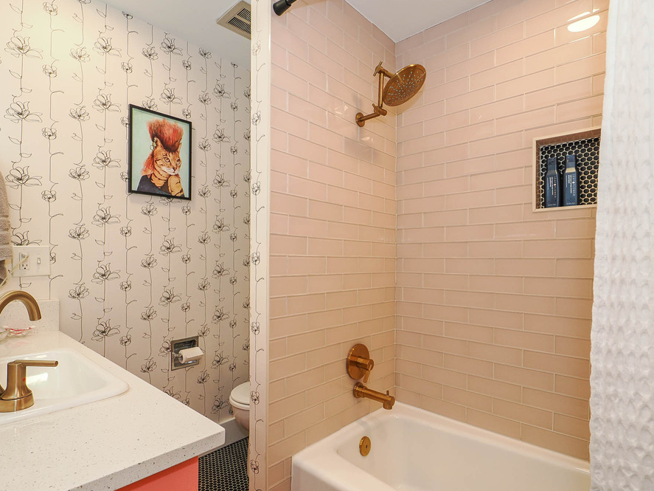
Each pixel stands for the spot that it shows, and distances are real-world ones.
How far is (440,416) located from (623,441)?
3.49 feet

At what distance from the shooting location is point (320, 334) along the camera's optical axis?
63.1 inches

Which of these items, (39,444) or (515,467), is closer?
(39,444)

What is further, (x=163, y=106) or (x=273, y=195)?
(x=163, y=106)

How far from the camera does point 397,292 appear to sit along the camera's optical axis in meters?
2.06

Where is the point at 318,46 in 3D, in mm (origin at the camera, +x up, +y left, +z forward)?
(882, 39, 1638)

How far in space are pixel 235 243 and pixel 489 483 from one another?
1939mm

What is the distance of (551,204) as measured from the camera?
5.17 feet

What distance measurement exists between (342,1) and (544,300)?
1659 millimetres

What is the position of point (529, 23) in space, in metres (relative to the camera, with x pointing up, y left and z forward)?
(0.98, -0.89, 1.66)

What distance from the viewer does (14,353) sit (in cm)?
120

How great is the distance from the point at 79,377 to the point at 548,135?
2003mm

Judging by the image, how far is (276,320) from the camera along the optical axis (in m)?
1.43

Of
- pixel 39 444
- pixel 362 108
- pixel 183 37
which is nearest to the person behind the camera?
pixel 39 444

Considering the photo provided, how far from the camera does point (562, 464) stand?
145 cm

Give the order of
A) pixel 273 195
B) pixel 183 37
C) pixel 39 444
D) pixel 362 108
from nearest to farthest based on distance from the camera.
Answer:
pixel 39 444 < pixel 273 195 < pixel 362 108 < pixel 183 37

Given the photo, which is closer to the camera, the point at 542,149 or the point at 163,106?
the point at 542,149

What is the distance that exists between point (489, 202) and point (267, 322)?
117 centimetres

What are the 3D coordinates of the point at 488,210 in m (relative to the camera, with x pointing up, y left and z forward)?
(0.16, -0.76, 1.74)

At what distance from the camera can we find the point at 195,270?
2.26m

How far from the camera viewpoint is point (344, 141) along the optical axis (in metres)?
1.76

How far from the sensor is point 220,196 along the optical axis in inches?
94.5

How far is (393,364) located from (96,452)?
164 cm
